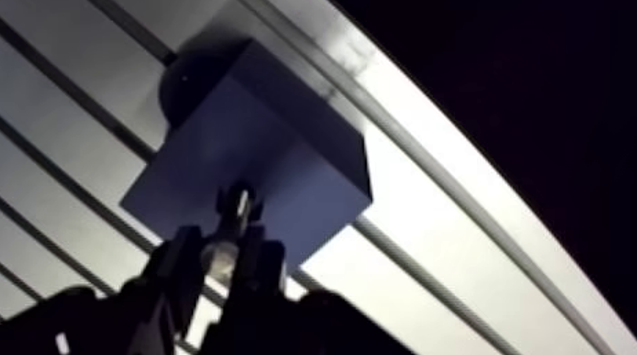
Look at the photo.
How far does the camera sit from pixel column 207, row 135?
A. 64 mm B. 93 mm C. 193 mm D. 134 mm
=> C
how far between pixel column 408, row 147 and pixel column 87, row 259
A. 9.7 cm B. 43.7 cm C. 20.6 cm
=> C
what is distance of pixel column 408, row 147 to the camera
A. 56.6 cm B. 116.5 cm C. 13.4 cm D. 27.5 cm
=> D
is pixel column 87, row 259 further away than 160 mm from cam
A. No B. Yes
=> B
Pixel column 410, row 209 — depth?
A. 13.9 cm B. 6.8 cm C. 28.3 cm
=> C
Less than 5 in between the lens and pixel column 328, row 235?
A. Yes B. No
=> B
